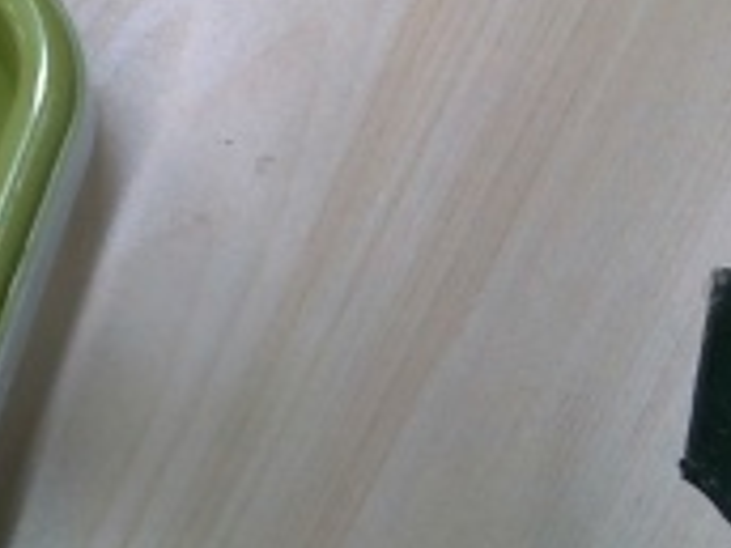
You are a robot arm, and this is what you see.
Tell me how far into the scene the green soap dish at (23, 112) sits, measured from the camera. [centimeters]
12.0 cm
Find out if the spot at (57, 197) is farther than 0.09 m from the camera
yes
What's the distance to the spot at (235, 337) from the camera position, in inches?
6.2 in
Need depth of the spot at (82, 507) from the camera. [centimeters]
15.1 cm
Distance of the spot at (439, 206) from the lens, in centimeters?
16.8 cm
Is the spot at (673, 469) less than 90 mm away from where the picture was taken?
no
